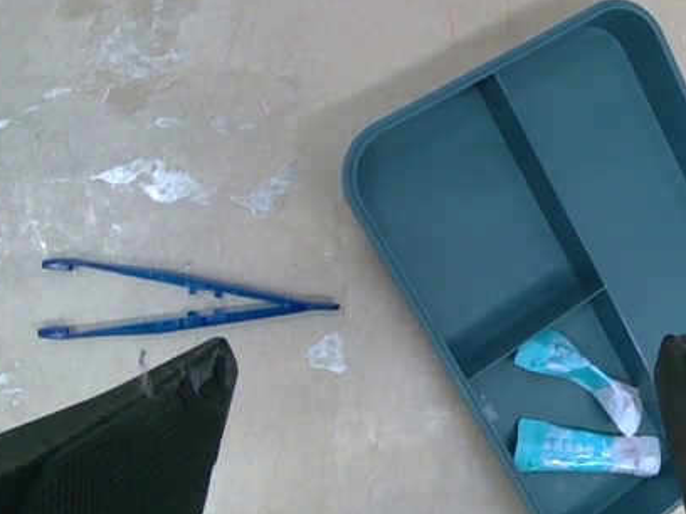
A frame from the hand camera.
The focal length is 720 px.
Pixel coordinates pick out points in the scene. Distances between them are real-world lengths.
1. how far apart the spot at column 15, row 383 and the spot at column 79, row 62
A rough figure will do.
120 mm
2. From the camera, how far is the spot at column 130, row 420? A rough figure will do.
115 mm
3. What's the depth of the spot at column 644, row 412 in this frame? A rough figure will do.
330 mm
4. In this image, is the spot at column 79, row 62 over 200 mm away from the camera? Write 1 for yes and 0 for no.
1
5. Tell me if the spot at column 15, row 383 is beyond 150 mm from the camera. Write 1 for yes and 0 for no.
1
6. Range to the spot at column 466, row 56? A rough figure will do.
308 mm
